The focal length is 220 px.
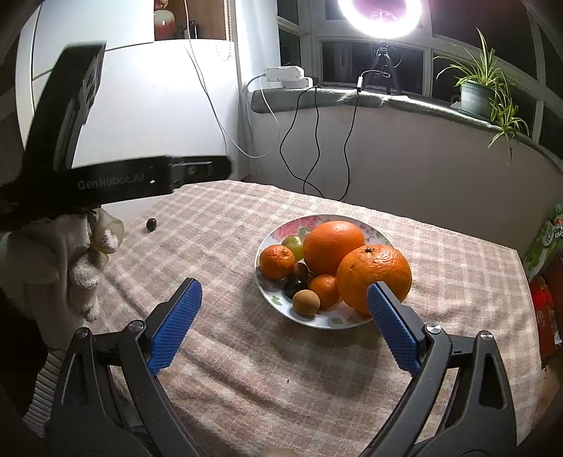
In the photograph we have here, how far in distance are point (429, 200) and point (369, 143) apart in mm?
258

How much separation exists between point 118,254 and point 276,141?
0.564 metres

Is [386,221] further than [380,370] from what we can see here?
Yes

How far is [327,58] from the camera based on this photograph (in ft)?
3.487

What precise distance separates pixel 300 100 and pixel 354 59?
0.871 m

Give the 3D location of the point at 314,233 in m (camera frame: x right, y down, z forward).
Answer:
(0.035, 0.013, 0.240)

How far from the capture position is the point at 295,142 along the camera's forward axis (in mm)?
643

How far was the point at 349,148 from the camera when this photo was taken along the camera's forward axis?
58.7 cm

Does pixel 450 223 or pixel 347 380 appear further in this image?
pixel 450 223

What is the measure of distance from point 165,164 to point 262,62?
833 mm

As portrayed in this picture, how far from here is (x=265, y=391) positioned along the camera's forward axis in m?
0.154

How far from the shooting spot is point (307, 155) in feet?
2.133

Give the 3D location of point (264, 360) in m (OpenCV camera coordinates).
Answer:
(-0.018, 0.136, 0.181)

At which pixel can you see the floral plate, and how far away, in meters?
[378, 235], 0.276 meters

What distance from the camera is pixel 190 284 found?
0.102 metres

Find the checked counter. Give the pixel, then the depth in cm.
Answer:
(352, 387), 15.1 cm

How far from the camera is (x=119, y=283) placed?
257 millimetres

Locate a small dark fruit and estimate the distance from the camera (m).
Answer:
(151, 224), 0.364 m

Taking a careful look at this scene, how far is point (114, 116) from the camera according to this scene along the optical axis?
31.2 cm
